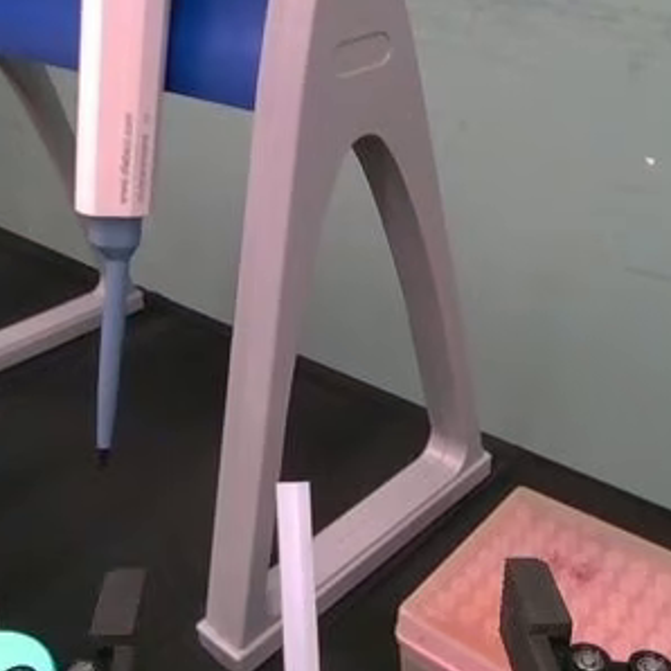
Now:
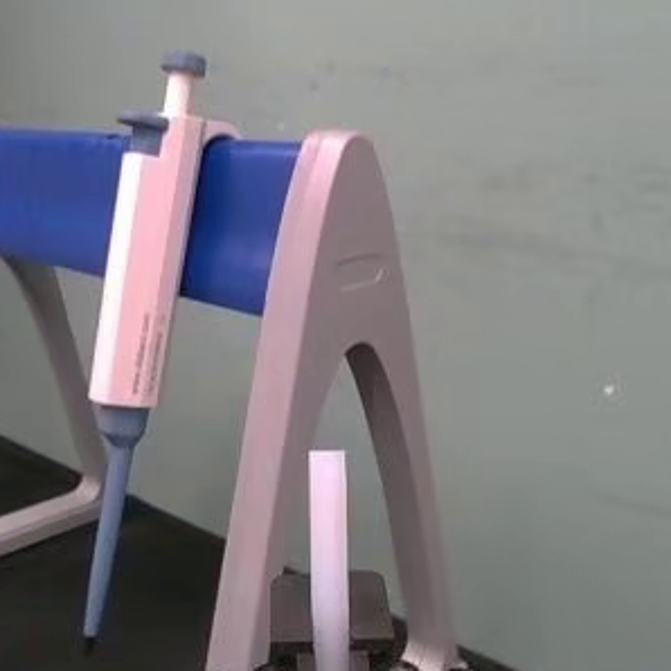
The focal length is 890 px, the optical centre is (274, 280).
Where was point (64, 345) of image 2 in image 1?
[62, 143]
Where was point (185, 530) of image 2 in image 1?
[203, 324]
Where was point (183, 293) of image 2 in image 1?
[168, 88]
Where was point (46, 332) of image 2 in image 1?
[43, 131]
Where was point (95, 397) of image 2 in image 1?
[81, 208]
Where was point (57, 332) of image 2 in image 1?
[55, 128]
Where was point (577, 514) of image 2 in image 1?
[611, 292]
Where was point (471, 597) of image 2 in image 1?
[501, 374]
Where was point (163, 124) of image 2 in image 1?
out of view
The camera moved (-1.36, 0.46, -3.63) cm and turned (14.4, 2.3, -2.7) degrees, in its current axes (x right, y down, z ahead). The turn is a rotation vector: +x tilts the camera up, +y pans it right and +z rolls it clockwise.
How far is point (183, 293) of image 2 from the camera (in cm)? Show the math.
Match in image 1: (168, 88)
Lens distortion: small
Corrected for the turn = (168, 88) rotated by (-14.4, -2.3, 2.7) degrees = (138, 309)
Parallax in x = 138 − 183 = -45 px
Pixels from centre = 138 − 274 = -136 px
Depth = (focal length × move right − pixels from centre × move ahead) / parallax = (890 × (-1.36) − (-136) × (-3.63)) / (-45) = (-1210.4 − 493.68) / (-45) = -1704.08 / (-45) = 37.9 cm
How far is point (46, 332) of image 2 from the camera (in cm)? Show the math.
Match in image 1: (43, 131)
Lens distortion: small
Corrected for the turn = (43, 131) rotated by (-14.4, -2.3, 2.7) degrees = (9, 344)
Parallax in x = 9 − 46 = -37 px
Pixels from centre = 9 − 274 = -265 px
Depth = (focal length × move right − pixels from centre × move ahead) / parallax = (890 × (-1.36) − (-265) × (-3.63)) / (-37) = (-1210.4 − 961.95) / (-37) = -2172.35 / (-37) = 58.7 cm
